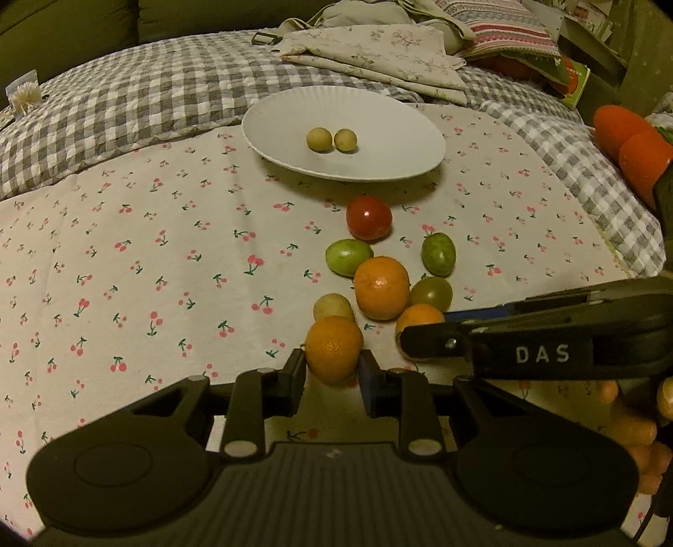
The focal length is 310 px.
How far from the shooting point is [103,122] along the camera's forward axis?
0.270 m

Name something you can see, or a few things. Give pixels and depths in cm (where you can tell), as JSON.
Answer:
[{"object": "grey checked blanket", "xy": [125, 105], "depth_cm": 27.9}, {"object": "striped pillow", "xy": [500, 30]}, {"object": "cherry-print cloth", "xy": [125, 274], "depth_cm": 21.3}, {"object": "orange plush carrot", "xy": [631, 142]}]

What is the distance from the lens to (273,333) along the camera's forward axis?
19.9cm

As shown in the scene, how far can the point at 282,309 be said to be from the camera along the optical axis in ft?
0.691

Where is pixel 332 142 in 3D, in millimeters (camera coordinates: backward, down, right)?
(-330, -160, 0)

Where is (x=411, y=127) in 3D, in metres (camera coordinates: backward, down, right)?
(-0.326, -0.182, 0.092)

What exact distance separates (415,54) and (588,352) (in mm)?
575

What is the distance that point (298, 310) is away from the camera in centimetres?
21.2

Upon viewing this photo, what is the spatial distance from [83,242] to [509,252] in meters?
0.407

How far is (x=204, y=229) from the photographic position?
0.242 meters

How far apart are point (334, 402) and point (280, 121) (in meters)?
0.291

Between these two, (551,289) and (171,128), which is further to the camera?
(171,128)

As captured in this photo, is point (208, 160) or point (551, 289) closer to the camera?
point (551, 289)

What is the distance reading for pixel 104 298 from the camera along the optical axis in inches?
7.79

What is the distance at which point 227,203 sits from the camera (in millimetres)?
259

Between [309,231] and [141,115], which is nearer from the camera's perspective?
[309,231]

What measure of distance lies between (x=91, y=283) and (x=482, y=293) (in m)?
0.322

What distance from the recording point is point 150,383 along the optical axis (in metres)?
0.169
